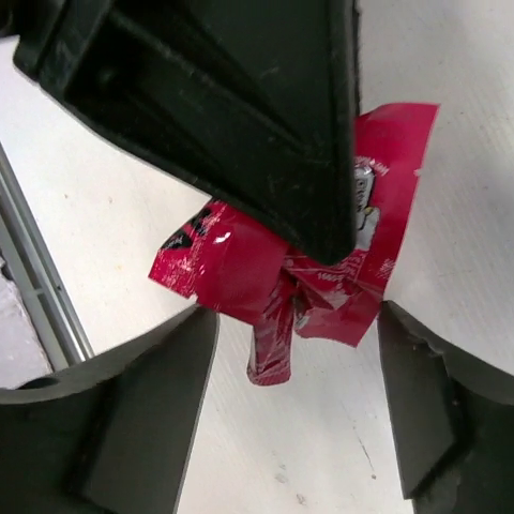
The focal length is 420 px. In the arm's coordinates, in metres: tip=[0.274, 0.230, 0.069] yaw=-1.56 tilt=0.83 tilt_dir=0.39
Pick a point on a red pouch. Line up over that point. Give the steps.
Red pouch: pixel (242, 272)
Spot straight below the gripper: (297, 310)
Error right in the picture: about 0.004 m
Error up in the picture: about 0.020 m
Picture right, in the arm's axes = (cos(yaw), sin(yaw)) = (cos(-1.56), sin(-1.56)) = (0.011, -1.000)
Picture up, in the arm's axes = (-sin(yaw), cos(yaw)) = (1.000, 0.011)
Move = error right * picture right + error up * picture up = 0.004 * (0.011, -1.000) + 0.020 * (1.000, 0.011) = (0.020, -0.004) m
New position = tip + move = (0.274, 0.230) + (0.020, -0.004) = (0.294, 0.226) m
Distance to move = sqrt(0.020^2 + (-0.004)^2) = 0.02040 m
Lined up to begin with (within 0.02 m)? 0.02040 >= 0.02, so no
